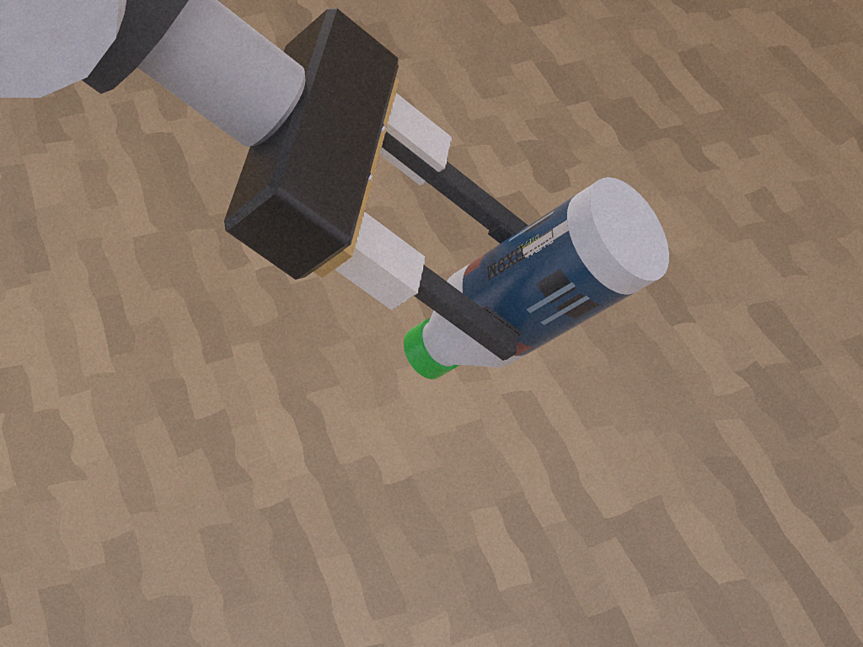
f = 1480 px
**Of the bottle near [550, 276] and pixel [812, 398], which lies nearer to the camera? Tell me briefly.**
The nearer one is the bottle near [550, 276].

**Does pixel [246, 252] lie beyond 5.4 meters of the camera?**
no

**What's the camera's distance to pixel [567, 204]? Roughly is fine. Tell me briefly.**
Estimated at 0.7 meters.

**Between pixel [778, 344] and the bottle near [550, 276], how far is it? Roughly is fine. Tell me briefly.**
That's roughly 1.7 meters.

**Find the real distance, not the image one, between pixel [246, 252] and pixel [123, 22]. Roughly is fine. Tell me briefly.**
They're about 1.9 meters apart.

